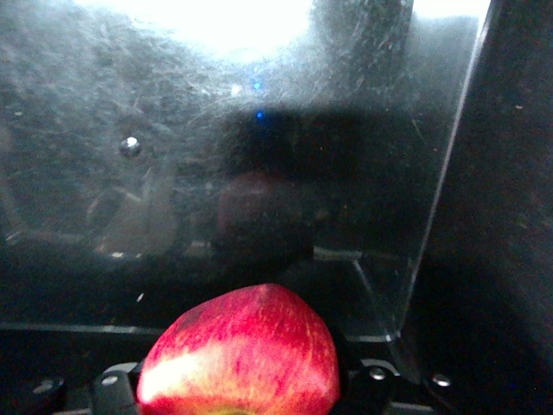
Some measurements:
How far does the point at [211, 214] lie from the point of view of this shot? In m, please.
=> about 0.168 meters
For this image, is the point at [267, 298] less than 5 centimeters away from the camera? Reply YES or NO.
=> NO
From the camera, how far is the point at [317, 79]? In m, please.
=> about 0.141 meters
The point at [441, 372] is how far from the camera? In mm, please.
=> about 162 millimeters
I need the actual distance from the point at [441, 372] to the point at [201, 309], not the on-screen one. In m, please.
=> about 0.124 meters
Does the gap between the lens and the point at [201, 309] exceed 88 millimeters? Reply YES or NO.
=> YES
